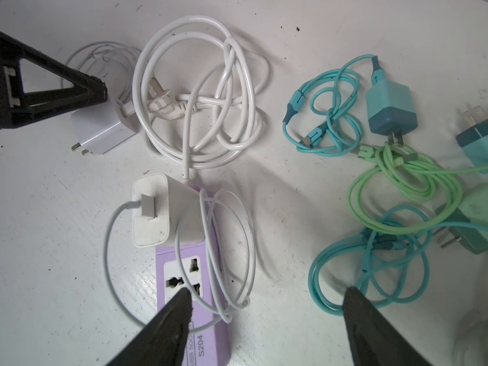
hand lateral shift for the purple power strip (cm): left: 4.8
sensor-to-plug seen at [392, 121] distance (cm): 19.5
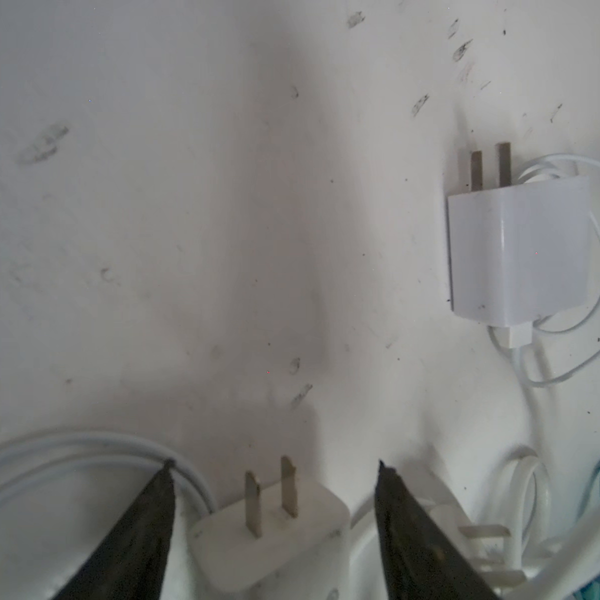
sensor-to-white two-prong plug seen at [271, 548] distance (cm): 8.6
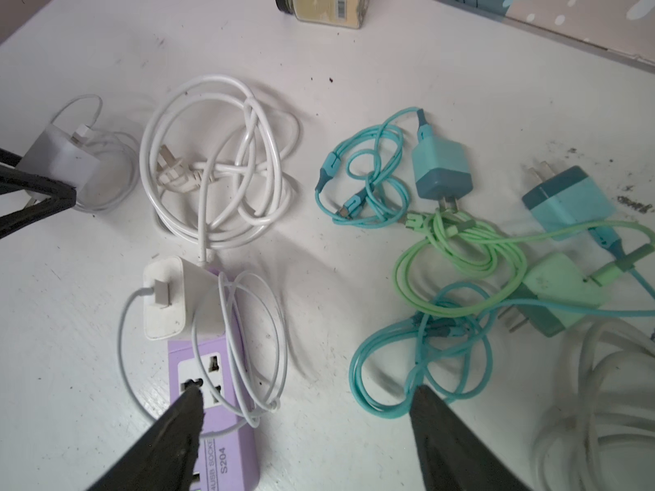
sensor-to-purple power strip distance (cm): 18.4
